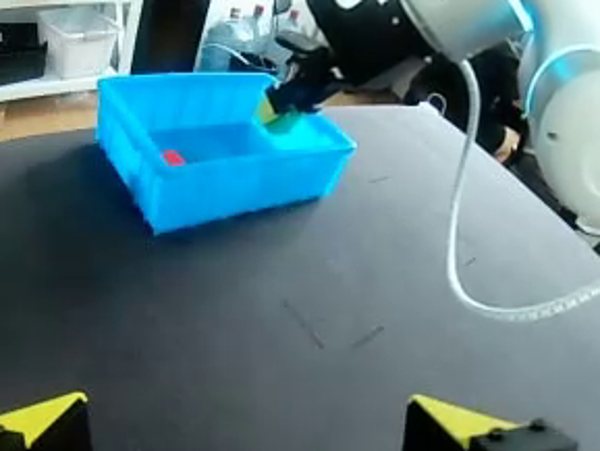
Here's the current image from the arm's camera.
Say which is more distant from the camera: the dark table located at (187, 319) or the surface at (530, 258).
I'd go with the surface at (530, 258).
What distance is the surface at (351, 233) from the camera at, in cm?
Looks like 45.8 cm.
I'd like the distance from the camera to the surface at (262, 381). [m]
About 0.288 m from the camera.
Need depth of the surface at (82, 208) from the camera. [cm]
34.9 cm or so.
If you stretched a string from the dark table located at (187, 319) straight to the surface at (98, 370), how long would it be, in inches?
Just about 3.1 in.
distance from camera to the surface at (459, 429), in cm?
Roughly 8.6 cm from the viewpoint.
